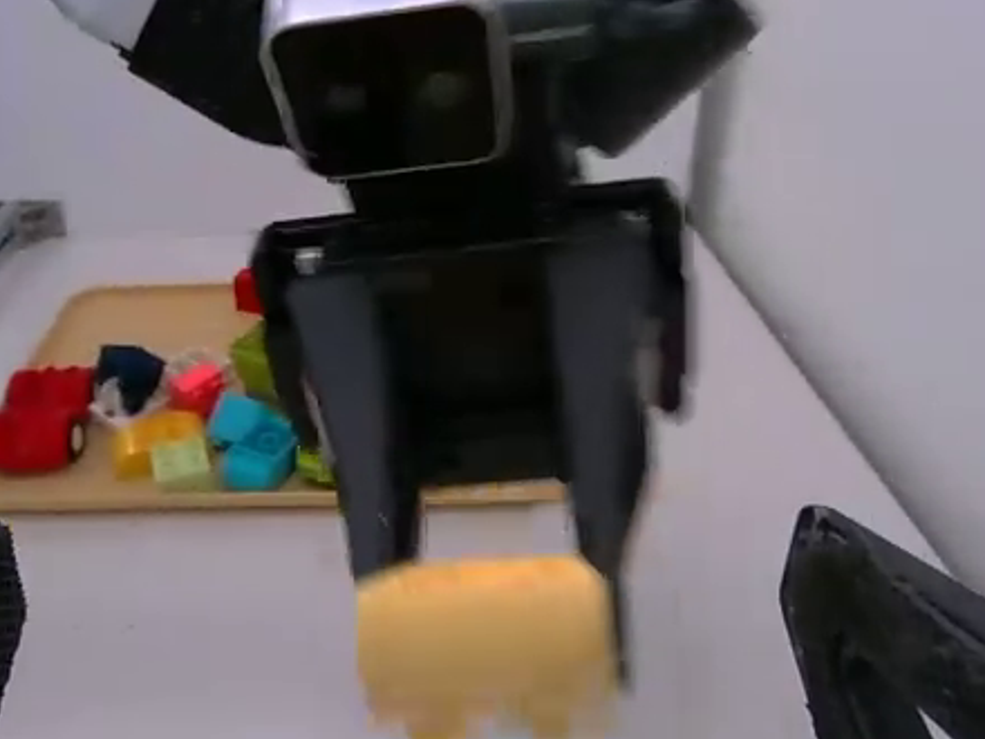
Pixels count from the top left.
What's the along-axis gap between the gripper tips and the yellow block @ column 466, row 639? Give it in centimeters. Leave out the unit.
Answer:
1.0
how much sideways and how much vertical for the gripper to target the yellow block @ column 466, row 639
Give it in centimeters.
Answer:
0.9 to the right, 2.4 down
